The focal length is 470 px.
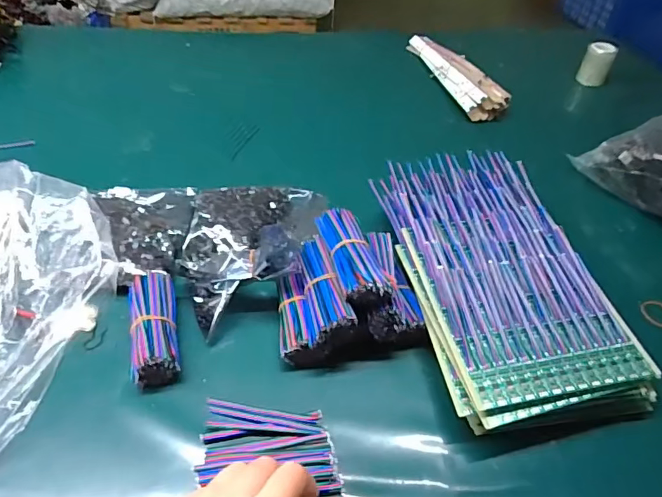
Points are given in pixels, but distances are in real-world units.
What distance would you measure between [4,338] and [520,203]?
0.514 meters

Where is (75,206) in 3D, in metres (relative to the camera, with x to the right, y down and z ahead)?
(-0.234, -0.038, 0.431)

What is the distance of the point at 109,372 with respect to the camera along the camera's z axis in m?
0.420

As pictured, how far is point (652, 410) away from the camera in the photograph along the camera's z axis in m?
0.417

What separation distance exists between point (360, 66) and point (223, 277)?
59.9 centimetres

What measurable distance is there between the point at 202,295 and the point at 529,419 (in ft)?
1.021

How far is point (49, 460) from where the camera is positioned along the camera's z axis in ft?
1.190

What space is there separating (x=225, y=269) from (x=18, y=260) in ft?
0.601

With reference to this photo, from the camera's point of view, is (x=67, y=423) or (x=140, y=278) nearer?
(x=67, y=423)

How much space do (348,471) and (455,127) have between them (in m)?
0.587

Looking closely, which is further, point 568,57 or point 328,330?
point 568,57

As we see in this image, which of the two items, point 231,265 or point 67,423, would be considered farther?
point 231,265

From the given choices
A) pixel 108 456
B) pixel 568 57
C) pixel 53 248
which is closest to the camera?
pixel 108 456

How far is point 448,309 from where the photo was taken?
1.388 feet

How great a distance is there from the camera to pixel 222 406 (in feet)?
1.308

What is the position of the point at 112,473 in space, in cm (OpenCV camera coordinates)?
(-16.8, 17.2, 36.0)

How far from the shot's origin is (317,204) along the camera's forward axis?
576 millimetres

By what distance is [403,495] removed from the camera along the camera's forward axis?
0.356 meters

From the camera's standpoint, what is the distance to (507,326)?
414mm

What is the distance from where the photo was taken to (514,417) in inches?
14.83

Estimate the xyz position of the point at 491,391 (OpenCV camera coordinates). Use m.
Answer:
(0.128, 0.114, 0.374)

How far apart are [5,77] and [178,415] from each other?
0.710 m

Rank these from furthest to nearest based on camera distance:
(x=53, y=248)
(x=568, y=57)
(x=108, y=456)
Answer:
1. (x=568, y=57)
2. (x=53, y=248)
3. (x=108, y=456)
